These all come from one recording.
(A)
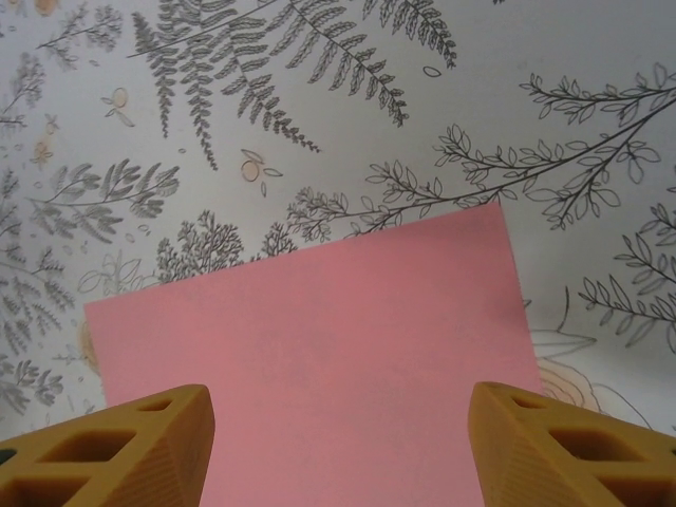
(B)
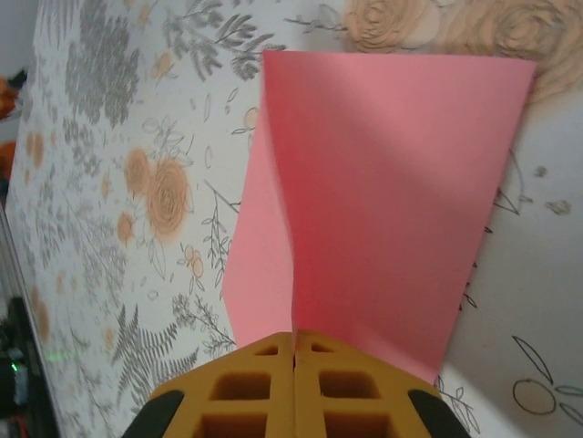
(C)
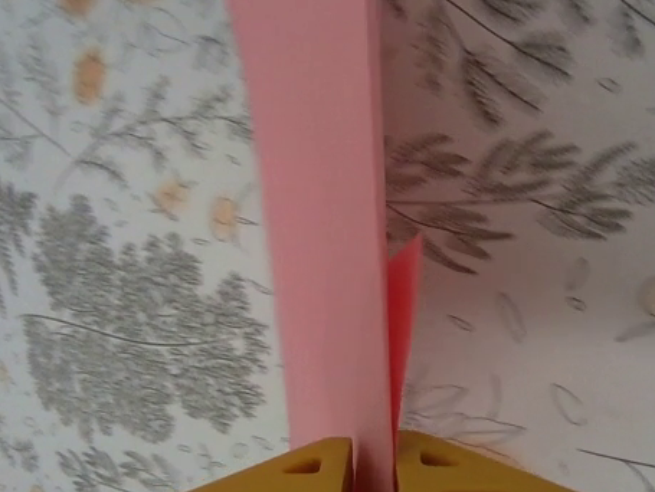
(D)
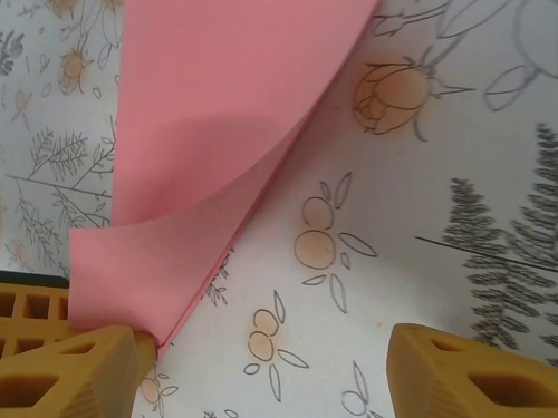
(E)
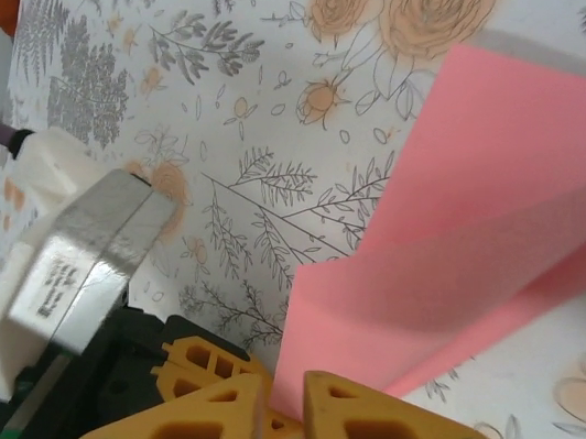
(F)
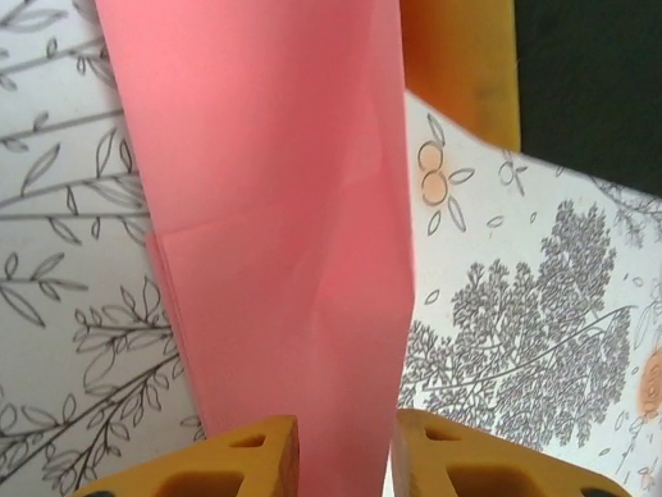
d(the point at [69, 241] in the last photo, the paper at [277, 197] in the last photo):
38 millimetres
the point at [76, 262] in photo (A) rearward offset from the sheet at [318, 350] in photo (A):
58 millimetres
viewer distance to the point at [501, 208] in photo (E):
125 millimetres
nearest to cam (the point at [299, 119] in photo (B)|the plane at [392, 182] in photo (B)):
the plane at [392, 182] in photo (B)
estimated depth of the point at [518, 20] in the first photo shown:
102 millimetres
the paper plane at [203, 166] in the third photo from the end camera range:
140 millimetres
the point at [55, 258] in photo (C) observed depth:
260 millimetres
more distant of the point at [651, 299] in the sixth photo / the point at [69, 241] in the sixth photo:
the point at [651, 299] in the sixth photo
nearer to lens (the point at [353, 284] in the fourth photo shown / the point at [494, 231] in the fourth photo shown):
the point at [494, 231] in the fourth photo shown
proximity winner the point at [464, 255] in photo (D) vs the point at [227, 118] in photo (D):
the point at [464, 255] in photo (D)
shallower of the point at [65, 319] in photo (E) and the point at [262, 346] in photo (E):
the point at [65, 319] in photo (E)
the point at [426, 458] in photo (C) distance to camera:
81 millimetres
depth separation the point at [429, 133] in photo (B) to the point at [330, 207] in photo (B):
22 millimetres
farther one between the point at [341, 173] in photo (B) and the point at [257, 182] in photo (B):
the point at [257, 182] in photo (B)
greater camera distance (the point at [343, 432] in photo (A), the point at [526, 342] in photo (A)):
the point at [343, 432] in photo (A)
